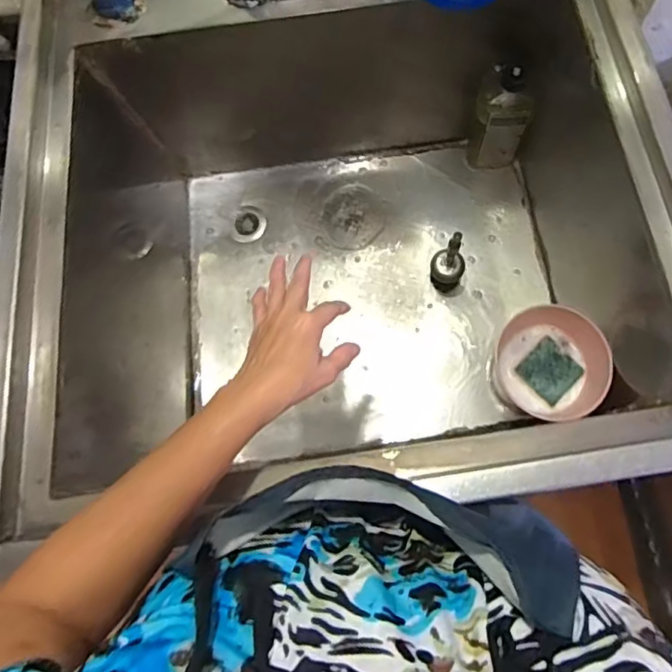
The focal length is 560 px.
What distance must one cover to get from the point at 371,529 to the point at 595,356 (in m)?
0.551

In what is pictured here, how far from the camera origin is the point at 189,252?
41.15 inches

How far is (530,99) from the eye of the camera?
2.652ft

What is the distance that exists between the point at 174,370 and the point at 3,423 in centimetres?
43.7

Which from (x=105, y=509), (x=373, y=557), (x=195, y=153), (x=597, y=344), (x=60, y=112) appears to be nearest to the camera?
(x=373, y=557)

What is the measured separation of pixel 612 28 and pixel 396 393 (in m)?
0.635

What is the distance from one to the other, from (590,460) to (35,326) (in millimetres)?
557

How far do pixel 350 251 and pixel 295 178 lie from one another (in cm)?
18.0

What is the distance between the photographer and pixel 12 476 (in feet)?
1.916

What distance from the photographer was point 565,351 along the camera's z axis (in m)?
0.814

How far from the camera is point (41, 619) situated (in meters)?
0.403

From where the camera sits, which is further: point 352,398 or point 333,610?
point 352,398

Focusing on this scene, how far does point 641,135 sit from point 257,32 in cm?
69.5

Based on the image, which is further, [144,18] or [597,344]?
[597,344]

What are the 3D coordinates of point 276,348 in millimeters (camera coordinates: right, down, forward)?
(-49, 6, 506)

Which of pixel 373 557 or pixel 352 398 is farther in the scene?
pixel 352 398

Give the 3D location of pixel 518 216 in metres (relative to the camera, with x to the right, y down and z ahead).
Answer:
(0.342, -0.225, 0.985)

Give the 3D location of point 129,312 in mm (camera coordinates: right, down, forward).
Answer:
(-355, -52, 1021)

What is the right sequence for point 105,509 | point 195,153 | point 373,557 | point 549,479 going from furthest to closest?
point 195,153 → point 549,479 → point 105,509 → point 373,557

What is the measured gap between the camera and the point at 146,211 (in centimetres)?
103.3

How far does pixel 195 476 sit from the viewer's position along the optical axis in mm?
462

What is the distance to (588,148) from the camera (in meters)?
0.877

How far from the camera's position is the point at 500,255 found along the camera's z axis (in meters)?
0.972
